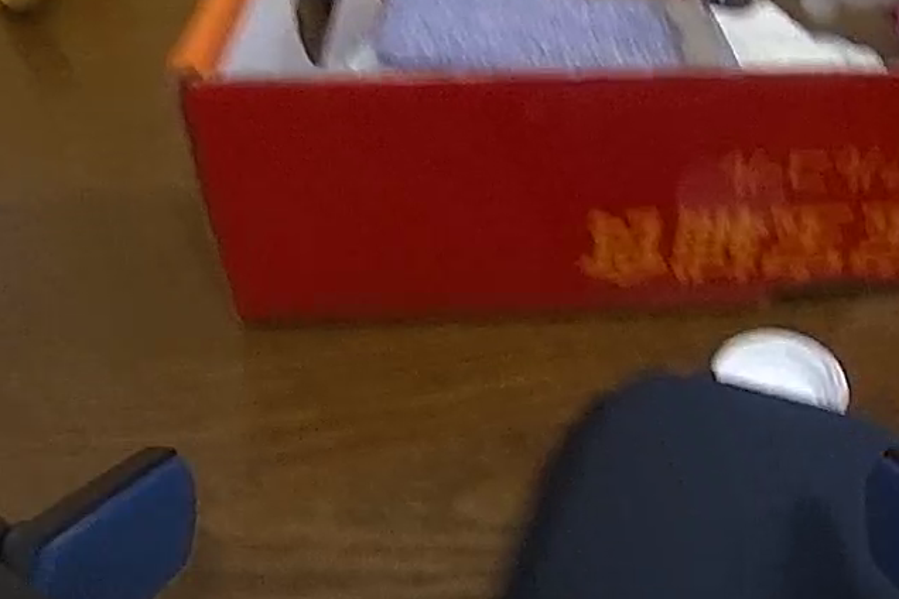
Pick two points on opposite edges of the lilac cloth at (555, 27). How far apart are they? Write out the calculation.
Actual size: about 8.4 cm
Opposite edges: (379, 16), (678, 36)
Size in the image = sqrt((678 - 379)^2 + (36 - 16)^2) = 300 px
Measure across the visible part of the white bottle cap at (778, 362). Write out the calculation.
Actual size: about 3.1 cm
Opposite edges: (721, 347), (848, 381)
Size in the image = sqrt((848 - 721)^2 + (381 - 347)^2) = 131 px
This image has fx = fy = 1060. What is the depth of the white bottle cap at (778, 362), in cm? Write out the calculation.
Depth = focal length * actual size / size in the image = 1060 * 3.1 / 131 = 25.1 cm
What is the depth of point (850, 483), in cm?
18.3
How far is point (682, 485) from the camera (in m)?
0.182
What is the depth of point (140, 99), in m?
0.361
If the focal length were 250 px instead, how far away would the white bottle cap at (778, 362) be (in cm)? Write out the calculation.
Depth = focal length * actual size / size in the image = 250 * 3.1 / 131 = 5.9 cm
